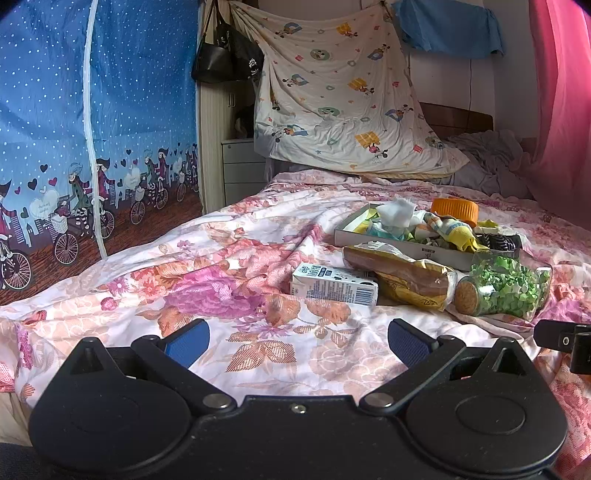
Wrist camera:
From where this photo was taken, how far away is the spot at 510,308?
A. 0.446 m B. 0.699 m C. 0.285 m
C. 0.285 m
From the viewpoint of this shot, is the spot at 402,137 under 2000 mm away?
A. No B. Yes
B. Yes
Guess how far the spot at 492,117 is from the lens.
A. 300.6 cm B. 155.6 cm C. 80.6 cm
B. 155.6 cm
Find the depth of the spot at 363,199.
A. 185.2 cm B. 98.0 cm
B. 98.0 cm
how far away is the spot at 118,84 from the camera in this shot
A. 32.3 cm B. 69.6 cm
B. 69.6 cm
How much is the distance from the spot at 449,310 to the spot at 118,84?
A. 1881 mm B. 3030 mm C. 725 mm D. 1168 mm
D. 1168 mm
